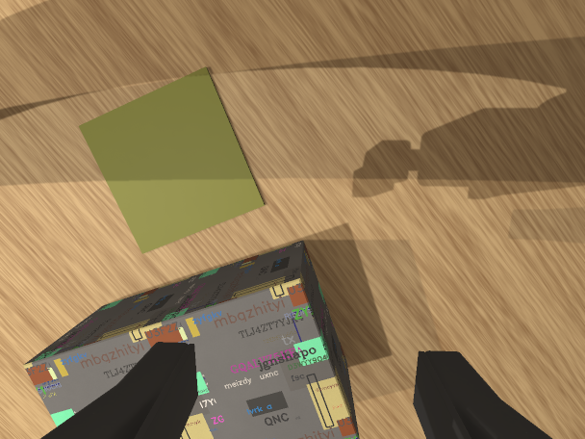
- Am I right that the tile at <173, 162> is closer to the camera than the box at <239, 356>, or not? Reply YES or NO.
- NO
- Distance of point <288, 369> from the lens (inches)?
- About 8.0 inches
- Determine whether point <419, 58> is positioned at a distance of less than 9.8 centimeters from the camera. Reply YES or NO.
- NO
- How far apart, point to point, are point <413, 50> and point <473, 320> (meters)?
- About 0.212 meters
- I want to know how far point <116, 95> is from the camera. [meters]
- About 0.259 meters
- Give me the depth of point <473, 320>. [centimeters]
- About 27.9 centimeters
